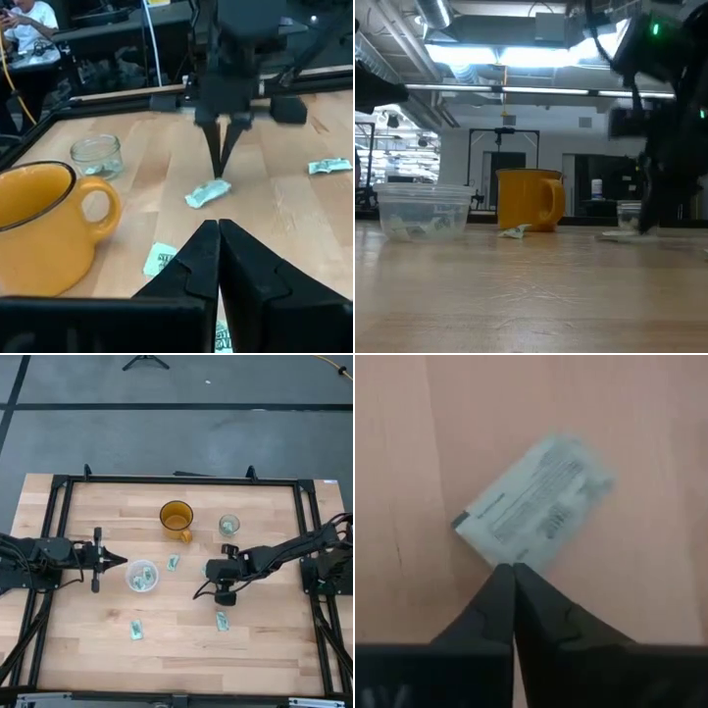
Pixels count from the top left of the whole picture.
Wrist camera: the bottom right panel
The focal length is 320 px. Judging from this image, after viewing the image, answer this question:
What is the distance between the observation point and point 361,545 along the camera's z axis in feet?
0.339

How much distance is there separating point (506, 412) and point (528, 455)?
0.018 meters

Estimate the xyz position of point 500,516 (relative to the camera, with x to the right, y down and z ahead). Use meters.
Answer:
(-0.011, -0.006, 0.115)

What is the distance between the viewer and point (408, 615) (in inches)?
4.23

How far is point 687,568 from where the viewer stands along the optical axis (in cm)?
13.9

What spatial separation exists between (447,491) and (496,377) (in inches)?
1.84

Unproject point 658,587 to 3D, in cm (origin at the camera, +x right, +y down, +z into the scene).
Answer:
(4.9, 2.2, 13.5)

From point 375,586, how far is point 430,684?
0.082 metres

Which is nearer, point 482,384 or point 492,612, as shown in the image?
point 492,612

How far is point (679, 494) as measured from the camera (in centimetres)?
13.9

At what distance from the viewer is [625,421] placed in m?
0.133

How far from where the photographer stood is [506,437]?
0.391 ft

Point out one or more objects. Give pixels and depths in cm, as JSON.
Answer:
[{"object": "small pale green paper packet", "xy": [537, 515], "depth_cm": 11.9}]

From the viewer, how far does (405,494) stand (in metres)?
0.108

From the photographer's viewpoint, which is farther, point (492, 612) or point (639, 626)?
point (639, 626)

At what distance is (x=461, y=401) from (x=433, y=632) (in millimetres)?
85

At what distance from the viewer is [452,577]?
0.368 feet
